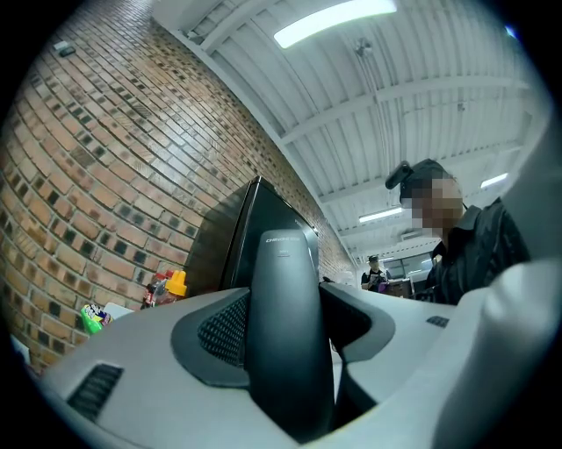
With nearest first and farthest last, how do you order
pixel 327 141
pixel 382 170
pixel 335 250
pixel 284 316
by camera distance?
pixel 284 316, pixel 327 141, pixel 382 170, pixel 335 250

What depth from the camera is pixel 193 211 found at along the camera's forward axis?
1.744 feet

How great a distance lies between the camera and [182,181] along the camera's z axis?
506 millimetres

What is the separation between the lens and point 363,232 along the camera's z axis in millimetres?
3565

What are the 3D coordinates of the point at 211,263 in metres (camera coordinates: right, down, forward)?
(-0.175, 0.099, 0.297)

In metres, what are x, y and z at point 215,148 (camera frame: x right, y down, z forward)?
(-0.408, -0.460, 0.698)

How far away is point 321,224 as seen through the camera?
2206 mm

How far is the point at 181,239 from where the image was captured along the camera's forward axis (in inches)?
18.21

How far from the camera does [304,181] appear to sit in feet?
6.399

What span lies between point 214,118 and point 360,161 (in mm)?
2219

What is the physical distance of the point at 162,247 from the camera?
392mm

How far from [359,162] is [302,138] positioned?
107.4 cm

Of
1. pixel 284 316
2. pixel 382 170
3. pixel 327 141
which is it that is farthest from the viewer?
pixel 382 170

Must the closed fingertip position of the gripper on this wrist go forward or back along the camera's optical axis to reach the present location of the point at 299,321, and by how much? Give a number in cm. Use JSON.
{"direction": "back", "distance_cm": 4.2}

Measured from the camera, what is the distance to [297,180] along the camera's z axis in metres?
1.734

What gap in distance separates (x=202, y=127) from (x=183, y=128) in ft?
0.455

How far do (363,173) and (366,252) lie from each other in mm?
3157

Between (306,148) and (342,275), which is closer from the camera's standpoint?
(342,275)

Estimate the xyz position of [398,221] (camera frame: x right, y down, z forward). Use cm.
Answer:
(326.2, -6.0, 303.8)

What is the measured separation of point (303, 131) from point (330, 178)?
108.1cm

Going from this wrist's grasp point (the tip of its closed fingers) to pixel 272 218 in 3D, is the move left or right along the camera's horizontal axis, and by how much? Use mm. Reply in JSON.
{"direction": "left", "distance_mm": 35}

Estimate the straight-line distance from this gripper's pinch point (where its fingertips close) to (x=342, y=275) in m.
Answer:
1.822

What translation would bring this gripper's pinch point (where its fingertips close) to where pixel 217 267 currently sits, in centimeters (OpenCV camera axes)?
(-15.1, 4.3, 15.8)

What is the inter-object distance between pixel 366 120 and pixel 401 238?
4.047m

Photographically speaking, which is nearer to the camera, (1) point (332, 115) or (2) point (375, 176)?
(1) point (332, 115)

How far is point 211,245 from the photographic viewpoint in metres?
0.350

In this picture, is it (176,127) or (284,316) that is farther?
(176,127)
